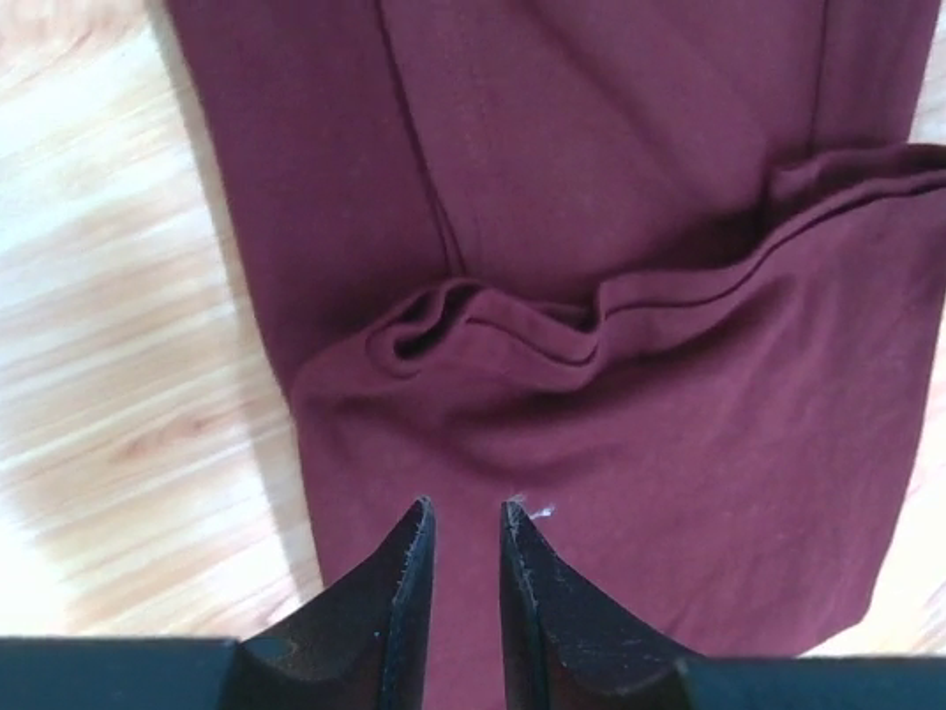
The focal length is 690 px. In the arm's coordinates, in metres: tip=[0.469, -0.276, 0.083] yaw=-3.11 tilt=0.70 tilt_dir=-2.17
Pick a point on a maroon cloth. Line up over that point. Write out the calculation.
Maroon cloth: pixel (602, 264)
Going straight down, the gripper lands at: (375, 440)
Gap right in the picture ~ 0.080 m
Gap up in the picture ~ 0.048 m
Picture right, in the arm's axes = (cos(yaw), sin(yaw)) = (cos(-3.11), sin(-3.11)) = (-1.000, -0.032)
Picture up, in the arm's axes = (-sin(yaw), cos(yaw)) = (0.032, -1.000)
Move = gap right * picture right + gap up * picture up = 0.080 * (-1.000, -0.032) + 0.048 * (0.032, -1.000) = (-0.078, -0.051) m
Goal = tip + move = (0.469, -0.276) + (-0.078, -0.051) = (0.391, -0.327) m
Distance to move = sqrt((-0.078)**2 + (-0.051)**2) = 0.093 m
Already lined up (within 0.02 m)? 0.093 >= 0.02, so no
